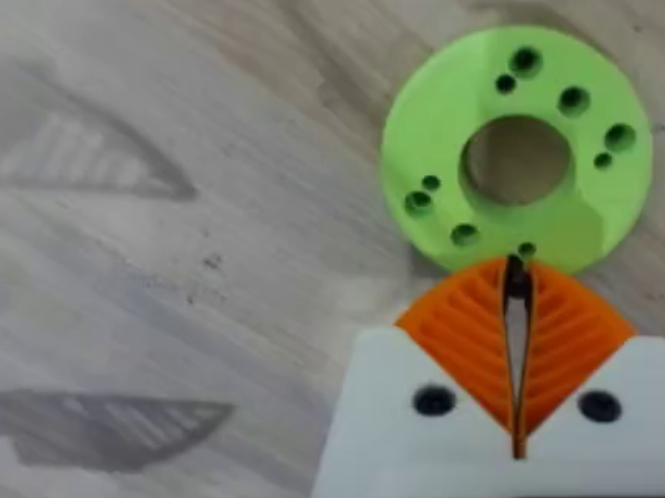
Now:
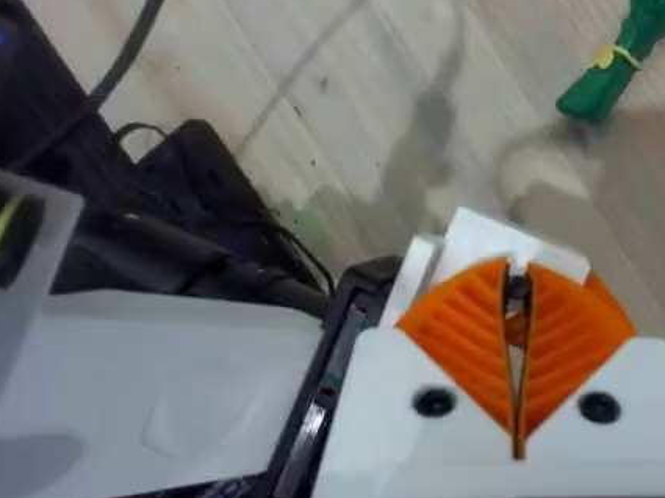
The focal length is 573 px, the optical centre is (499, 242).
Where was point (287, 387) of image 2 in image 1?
out of view
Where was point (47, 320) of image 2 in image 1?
out of view
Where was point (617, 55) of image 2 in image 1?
out of view
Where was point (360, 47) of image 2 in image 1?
out of view
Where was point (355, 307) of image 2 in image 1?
out of view
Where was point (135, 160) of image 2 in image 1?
out of view
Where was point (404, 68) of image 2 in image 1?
out of view
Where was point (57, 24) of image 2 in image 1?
out of view
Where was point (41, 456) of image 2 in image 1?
out of view
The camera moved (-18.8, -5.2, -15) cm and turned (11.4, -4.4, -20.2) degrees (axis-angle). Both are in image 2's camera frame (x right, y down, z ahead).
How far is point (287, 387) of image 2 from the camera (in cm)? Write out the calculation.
Same point in image 1: out of view, so can't triangulate
Estimated depth ≈ 19.8 cm
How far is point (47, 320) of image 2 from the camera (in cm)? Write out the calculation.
Same point in image 1: out of view, so can't triangulate
Estimated depth ≈ 13.6 cm
